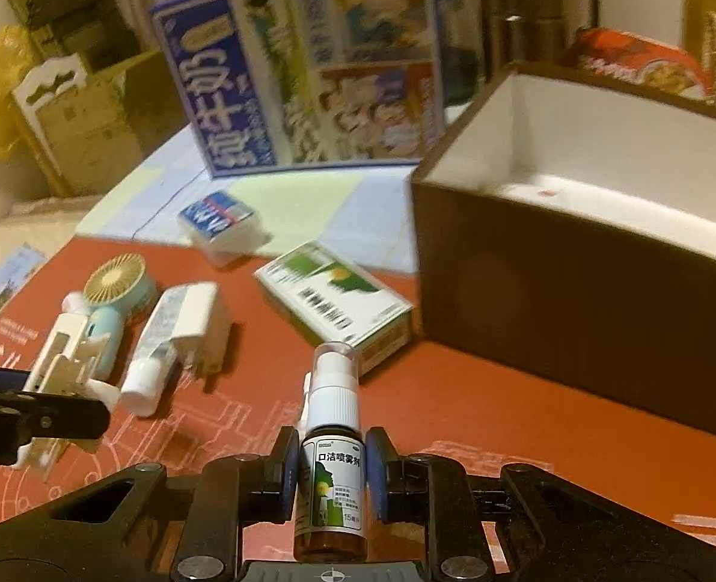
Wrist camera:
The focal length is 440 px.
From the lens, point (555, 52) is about 18 inches away.
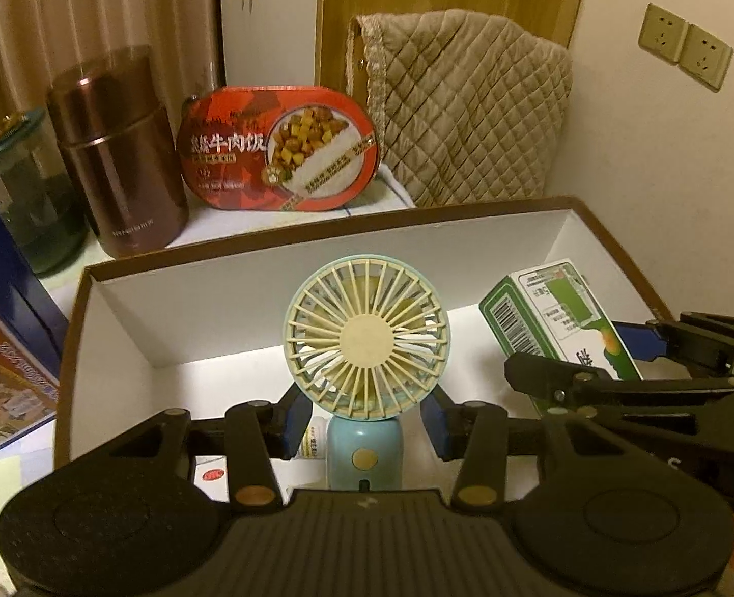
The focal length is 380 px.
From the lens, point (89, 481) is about 2 inches away.
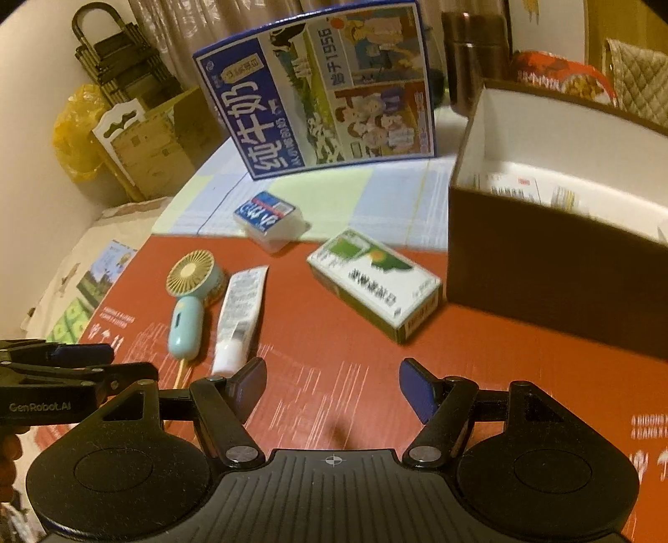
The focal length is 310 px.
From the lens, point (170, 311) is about 13 inches away.
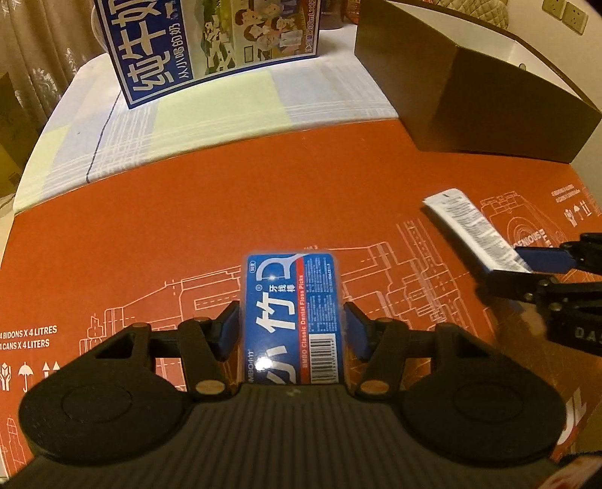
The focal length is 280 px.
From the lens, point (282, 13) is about 11 inches away.
